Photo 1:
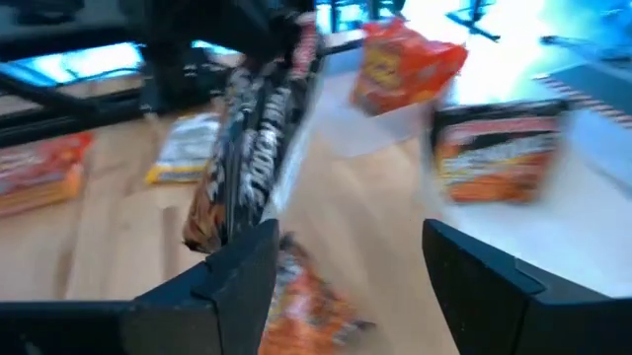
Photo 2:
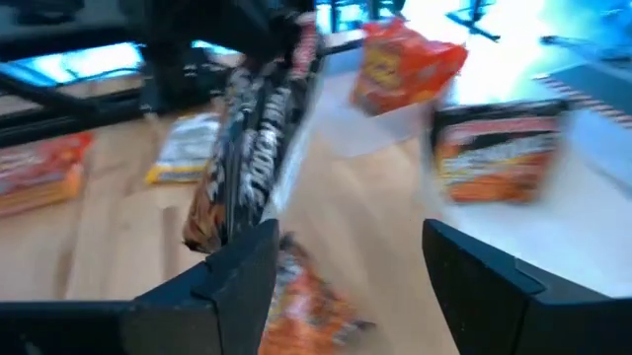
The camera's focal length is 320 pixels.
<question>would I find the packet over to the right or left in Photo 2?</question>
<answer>Right.</answer>
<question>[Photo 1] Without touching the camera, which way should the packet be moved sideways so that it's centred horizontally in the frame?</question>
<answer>Left.</answer>
